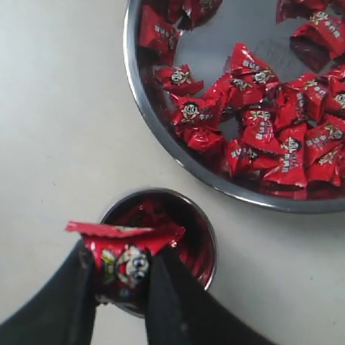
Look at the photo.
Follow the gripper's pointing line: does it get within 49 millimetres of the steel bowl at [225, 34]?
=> no
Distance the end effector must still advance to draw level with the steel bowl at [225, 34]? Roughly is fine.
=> Around 208 millimetres to go.
